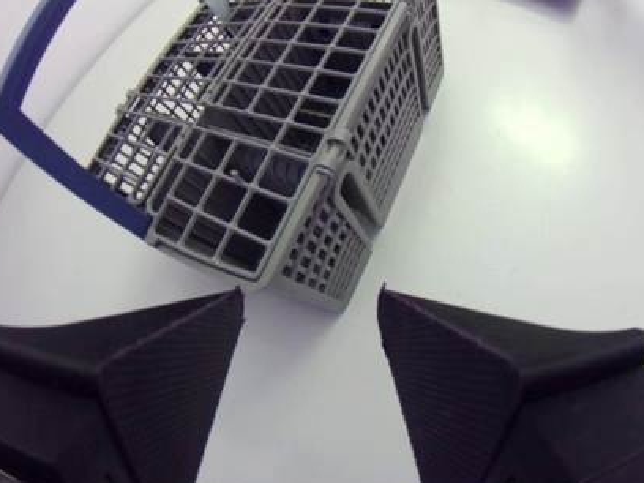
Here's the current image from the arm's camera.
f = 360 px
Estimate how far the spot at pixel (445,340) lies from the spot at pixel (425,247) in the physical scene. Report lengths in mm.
Approx. 166 mm
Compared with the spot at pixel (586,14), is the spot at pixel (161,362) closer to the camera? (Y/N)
Y
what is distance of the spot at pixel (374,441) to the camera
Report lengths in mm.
Approx. 200 mm
